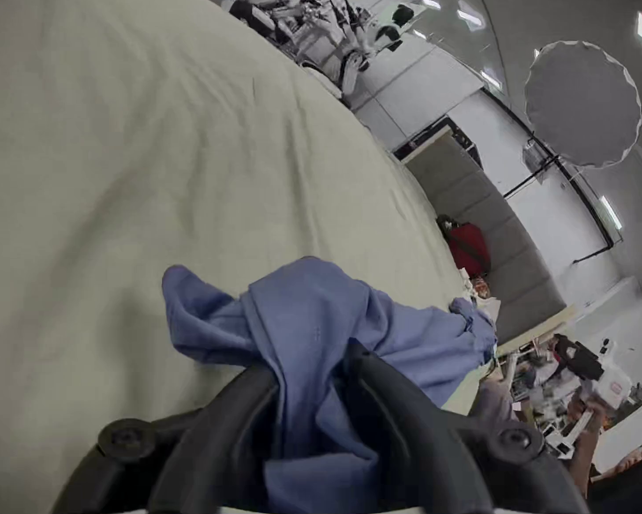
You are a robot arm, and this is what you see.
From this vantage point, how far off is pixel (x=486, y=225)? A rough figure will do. 1.0 m
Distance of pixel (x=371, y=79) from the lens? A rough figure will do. 3.1 m
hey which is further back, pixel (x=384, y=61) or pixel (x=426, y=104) pixel (x=384, y=61)
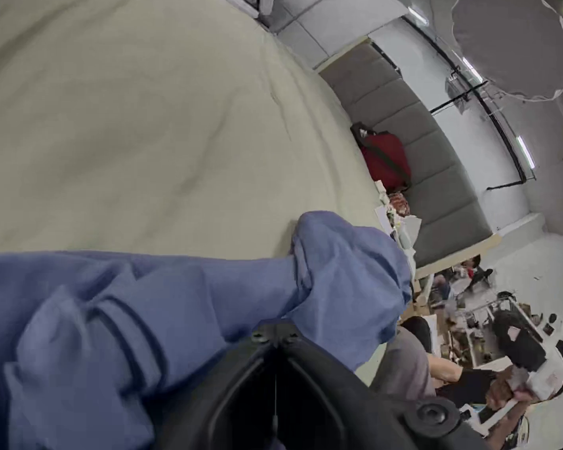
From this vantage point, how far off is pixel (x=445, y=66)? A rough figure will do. 4.3 m
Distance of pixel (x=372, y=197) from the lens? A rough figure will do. 0.6 m
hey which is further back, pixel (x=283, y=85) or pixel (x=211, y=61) pixel (x=283, y=85)
